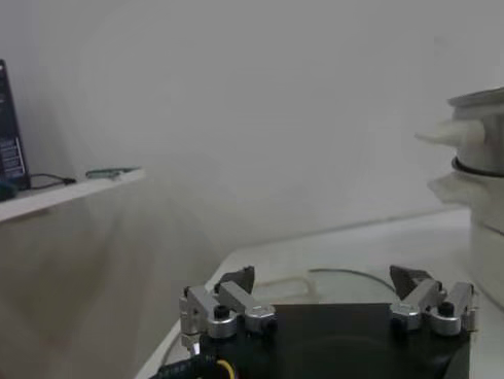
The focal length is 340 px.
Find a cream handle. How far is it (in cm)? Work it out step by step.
Position in the image: (457, 133)
Edge pixels: (415, 134), (484, 134)
Size in pixels = 484 - 415 = 69 px
True size ≈ 6.4 cm
Distance from the camera = focal length · true size / size in pixels = 340 · 6.4 / 69 = 31.5 cm
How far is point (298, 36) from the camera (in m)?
0.643
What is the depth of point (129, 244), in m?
0.777
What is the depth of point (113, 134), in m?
0.725
